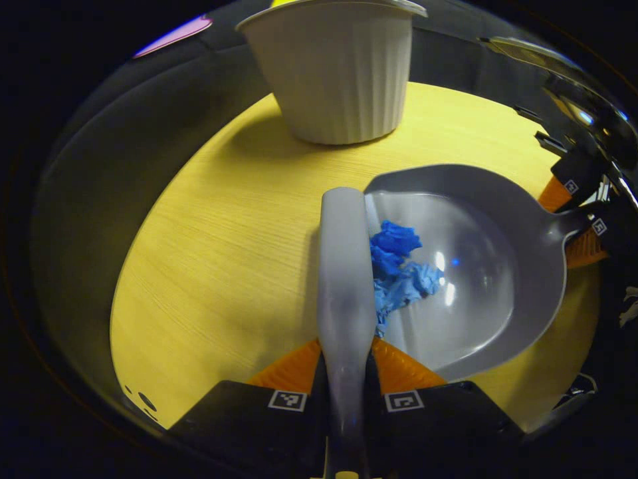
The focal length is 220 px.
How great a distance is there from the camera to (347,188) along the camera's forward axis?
16.0 cm

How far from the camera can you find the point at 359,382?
89 millimetres

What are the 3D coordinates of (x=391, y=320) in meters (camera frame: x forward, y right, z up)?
(0.157, 0.059, -0.077)

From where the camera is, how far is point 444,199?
0.197 metres

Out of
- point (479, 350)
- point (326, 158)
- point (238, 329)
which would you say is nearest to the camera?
point (479, 350)

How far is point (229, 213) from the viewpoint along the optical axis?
0.263m

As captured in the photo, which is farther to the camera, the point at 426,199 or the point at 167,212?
the point at 167,212

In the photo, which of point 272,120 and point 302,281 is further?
point 272,120

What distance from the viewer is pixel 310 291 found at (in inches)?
7.72

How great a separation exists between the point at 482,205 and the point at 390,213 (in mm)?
106

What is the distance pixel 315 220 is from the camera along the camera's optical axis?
9.06 inches

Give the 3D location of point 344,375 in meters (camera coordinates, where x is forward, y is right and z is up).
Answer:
(0.092, 0.011, -0.083)

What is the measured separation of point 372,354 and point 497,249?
0.567ft

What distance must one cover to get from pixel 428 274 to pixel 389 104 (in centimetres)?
23.5

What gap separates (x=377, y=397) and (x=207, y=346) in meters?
0.204

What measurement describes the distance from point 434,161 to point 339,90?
159 millimetres

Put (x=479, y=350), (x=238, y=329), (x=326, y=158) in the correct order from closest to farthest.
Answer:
1. (x=479, y=350)
2. (x=238, y=329)
3. (x=326, y=158)

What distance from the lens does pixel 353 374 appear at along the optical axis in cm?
9.2

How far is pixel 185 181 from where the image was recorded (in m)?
0.328

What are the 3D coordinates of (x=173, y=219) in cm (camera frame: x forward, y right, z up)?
(28.9, -24.0, 3.8)

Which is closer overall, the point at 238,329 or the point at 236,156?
the point at 238,329

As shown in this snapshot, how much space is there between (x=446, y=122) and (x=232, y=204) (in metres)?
0.367

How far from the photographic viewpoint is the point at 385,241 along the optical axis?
17.2 cm
